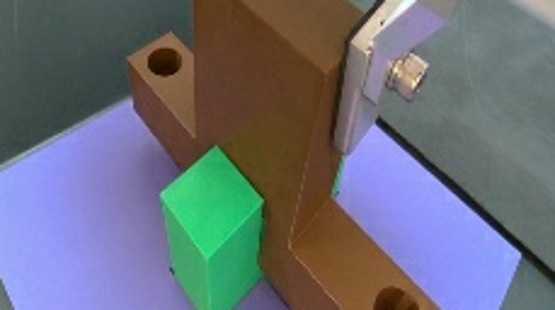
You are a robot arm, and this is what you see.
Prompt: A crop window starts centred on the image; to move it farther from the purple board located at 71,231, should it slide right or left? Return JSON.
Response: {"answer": "right"}

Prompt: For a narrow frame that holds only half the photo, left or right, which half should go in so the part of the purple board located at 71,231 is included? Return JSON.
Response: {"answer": "left"}

